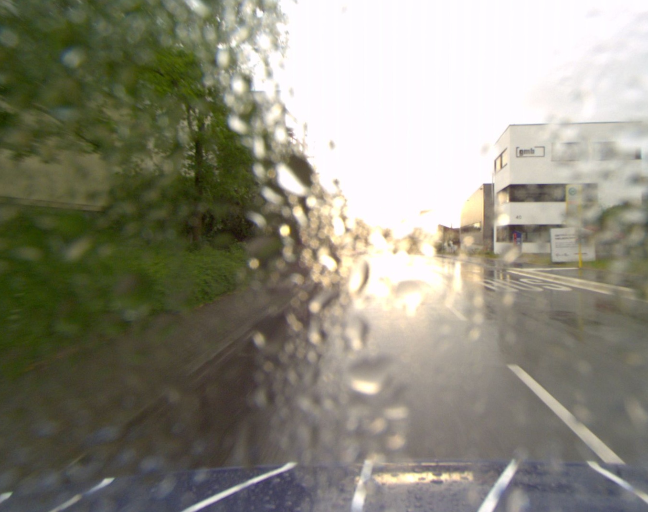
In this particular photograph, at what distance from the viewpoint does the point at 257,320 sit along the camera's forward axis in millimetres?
8878

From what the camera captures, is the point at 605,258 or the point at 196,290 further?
the point at 605,258

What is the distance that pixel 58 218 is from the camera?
36.8 feet

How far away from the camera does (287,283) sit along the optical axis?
16.0 m

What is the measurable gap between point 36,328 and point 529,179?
130 ft

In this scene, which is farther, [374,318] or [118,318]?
[374,318]

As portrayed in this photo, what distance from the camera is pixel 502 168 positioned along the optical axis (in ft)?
140

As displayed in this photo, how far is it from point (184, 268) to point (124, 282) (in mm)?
3311

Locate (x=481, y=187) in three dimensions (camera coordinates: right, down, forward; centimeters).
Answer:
(1990, -843, 5207)

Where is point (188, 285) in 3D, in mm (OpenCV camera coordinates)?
(-2982, 652, 10305)

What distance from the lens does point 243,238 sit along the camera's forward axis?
67.7 ft

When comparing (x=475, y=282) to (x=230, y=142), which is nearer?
(x=230, y=142)

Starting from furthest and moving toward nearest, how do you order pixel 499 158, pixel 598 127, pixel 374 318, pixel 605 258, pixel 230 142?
1. pixel 499 158
2. pixel 598 127
3. pixel 605 258
4. pixel 230 142
5. pixel 374 318

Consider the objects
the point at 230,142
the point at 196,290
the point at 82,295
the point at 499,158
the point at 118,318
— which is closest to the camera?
the point at 82,295

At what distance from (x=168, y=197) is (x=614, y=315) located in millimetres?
20332

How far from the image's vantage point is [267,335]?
809 cm

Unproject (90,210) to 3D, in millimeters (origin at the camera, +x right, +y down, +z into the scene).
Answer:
(-7292, -1459, 14750)

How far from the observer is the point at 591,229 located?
20.4m

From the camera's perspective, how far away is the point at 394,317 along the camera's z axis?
9.29m

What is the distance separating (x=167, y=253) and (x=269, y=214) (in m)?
7.84

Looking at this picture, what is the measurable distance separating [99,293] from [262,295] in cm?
564

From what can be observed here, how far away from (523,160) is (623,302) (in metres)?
31.1

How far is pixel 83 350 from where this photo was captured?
21.7 ft
